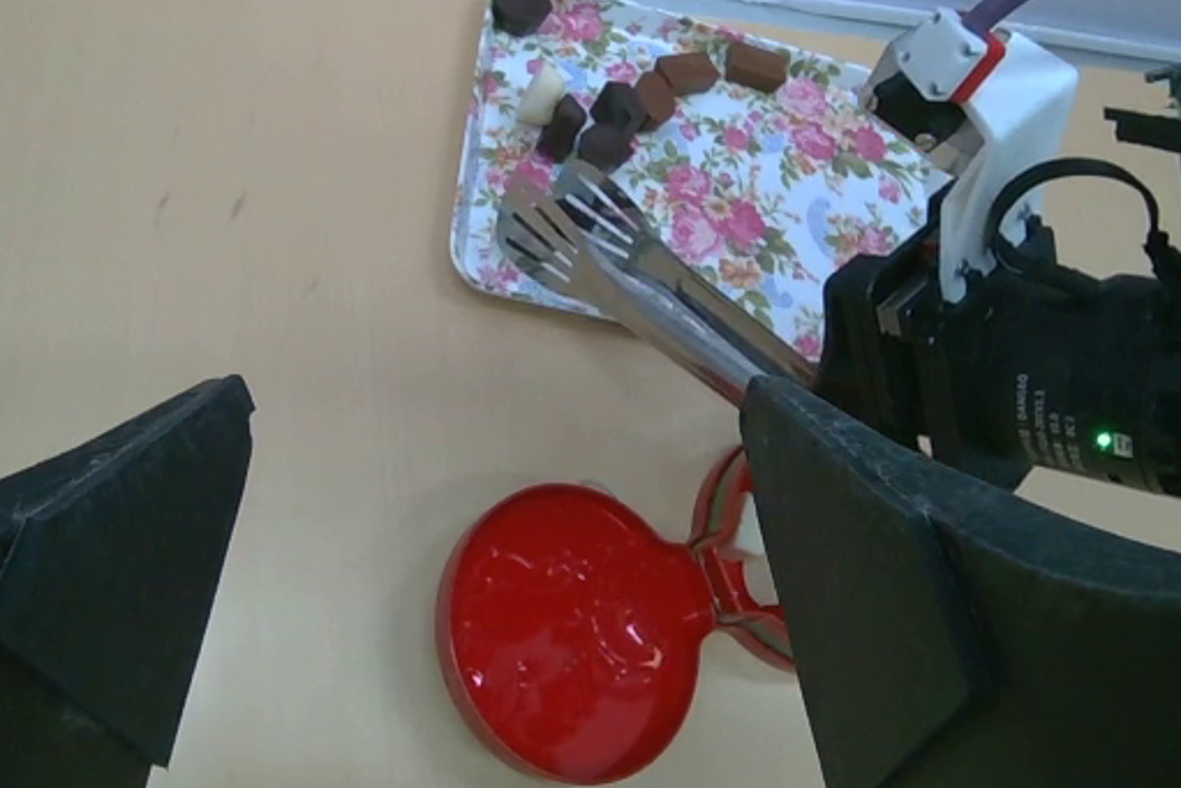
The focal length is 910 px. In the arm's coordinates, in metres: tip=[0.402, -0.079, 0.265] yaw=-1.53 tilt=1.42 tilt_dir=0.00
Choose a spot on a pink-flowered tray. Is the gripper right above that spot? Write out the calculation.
Pink-flowered tray: at (763, 188)
Going straight down, the gripper lands at: (356, 641)
Error right in the picture ≈ 0.205 m
Error up in the picture ≈ 0.250 m
Picture right, in the arm's axes = (cos(yaw), sin(yaw)) = (cos(-1.53), sin(-1.53)) = (0.041, -0.999)
Picture up, in the arm's axes = (-sin(yaw), cos(yaw)) = (0.999, 0.041)
Move = error right × picture right + error up × picture up = 0.205 × (0.041, -0.999) + 0.250 × (0.999, 0.041) = (0.258, -0.195) m
Target = tip + move = (0.402, -0.079) + (0.258, -0.195) = (0.660, -0.274) m
Length of the move = √(0.258² + (-0.195)²) = 0.323 m
Lined up (within 0.02 m)? 0.323 ≥ 0.02, so no
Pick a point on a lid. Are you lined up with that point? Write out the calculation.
Lid: at (574, 615)
Going straight down, the gripper lands at: (356, 641)
Error right in the picture ≈ 0.083 m
Error up in the picture ≈ 0.010 m
Picture right, in the arm's axes = (cos(yaw), sin(yaw)) = (cos(-1.53), sin(-1.53)) = (0.041, -0.999)
Picture up, in the arm's axes = (-sin(yaw), cos(yaw)) = (0.999, 0.041)
Move = error right × picture right + error up × picture up = 0.083 × (0.041, -0.999) + 0.010 × (0.999, 0.041) = (0.013, -0.083) m
Target = tip + move = (0.402, -0.079) + (0.013, -0.083) = (0.415, -0.162) m
Length of the move = √(0.013² + (-0.083)²) = 0.084 m
Lined up (within 0.02 m)? 0.084 ≥ 0.02, so no
